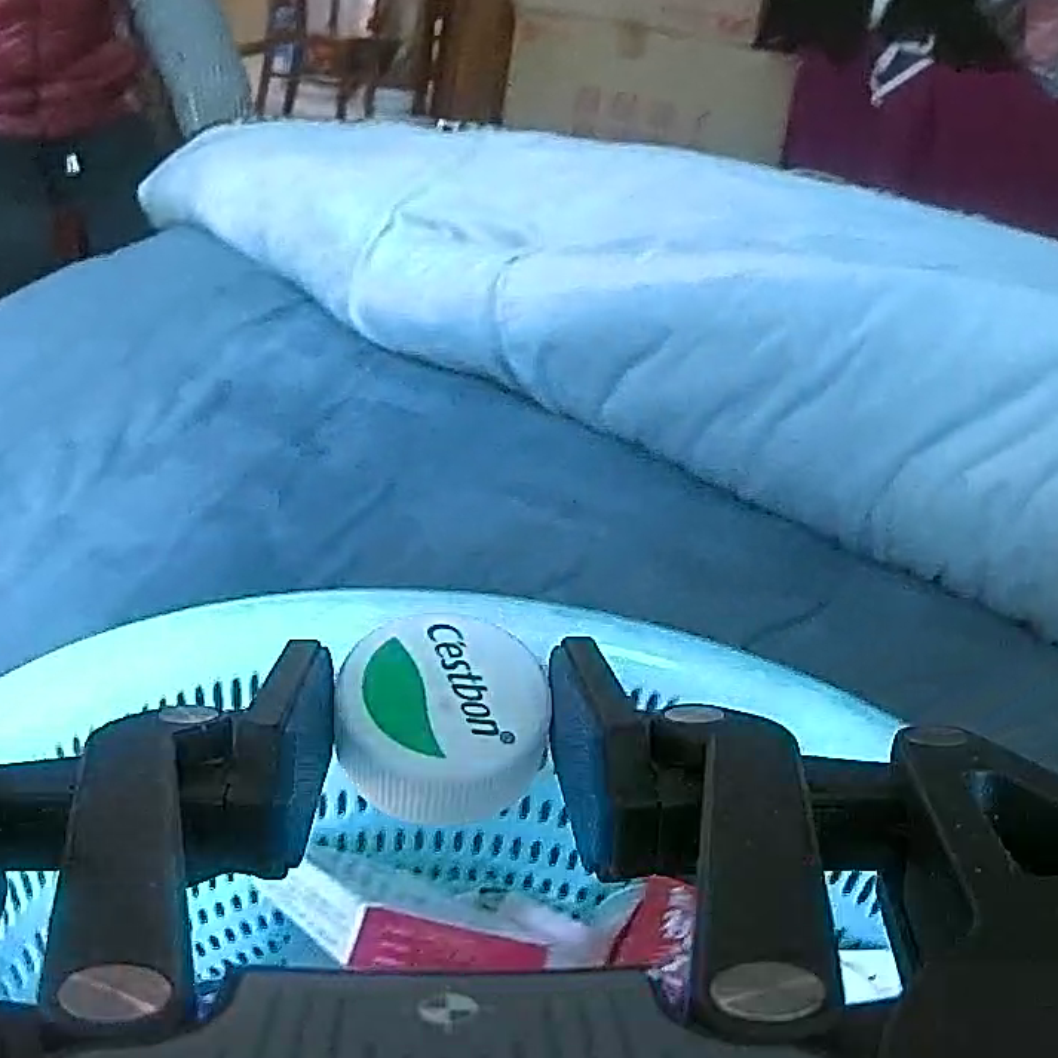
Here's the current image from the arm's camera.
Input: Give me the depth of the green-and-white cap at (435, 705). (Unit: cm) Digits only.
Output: 13
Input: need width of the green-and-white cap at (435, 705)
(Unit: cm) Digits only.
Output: 3
